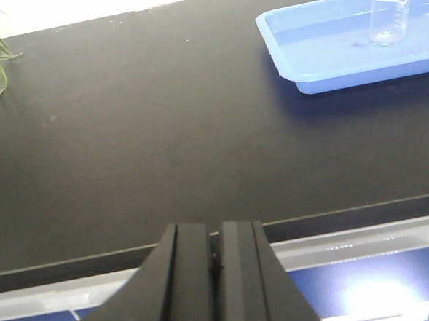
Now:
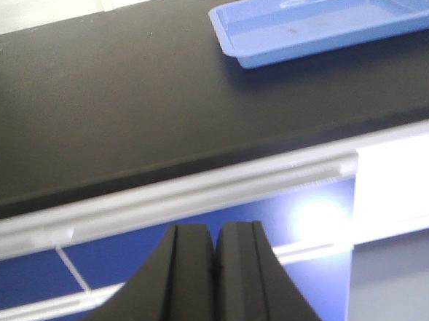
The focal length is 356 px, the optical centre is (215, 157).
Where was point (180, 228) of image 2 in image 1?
on the gripper
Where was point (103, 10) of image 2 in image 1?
[133, 10]
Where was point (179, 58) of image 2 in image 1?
[221, 75]
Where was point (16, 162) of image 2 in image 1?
[25, 209]
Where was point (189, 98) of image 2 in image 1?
[236, 133]
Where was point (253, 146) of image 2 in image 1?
[328, 216]
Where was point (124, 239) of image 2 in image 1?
hidden
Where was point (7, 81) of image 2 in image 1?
[26, 92]
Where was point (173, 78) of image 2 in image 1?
[215, 103]
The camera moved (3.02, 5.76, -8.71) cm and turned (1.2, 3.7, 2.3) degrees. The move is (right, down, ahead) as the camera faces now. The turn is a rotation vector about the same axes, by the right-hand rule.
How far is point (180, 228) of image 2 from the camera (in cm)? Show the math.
Match in image 1: it moves with the camera, so can't triangulate
Depth by eye ≈ 11.2 cm
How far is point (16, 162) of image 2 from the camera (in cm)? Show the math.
Match in image 1: (25, 209)
Lens distortion: small
Corrected for the turn = (25, 209) rotated by (-1.2, -3.7, -2.3) degrees = (-4, 227)
Shift in y = 227 - 162 = 65 px
Pixels from centre = 227 - 157 = 70 px
Depth = (focal length * move down - pixels from centre * move ahead) / shift = (356 * 5.76 - 70 * (-8.71)) / 65 = (2050.56 - (-609.7)) / 65 = 2660.26 / 65 = 40.9 cm
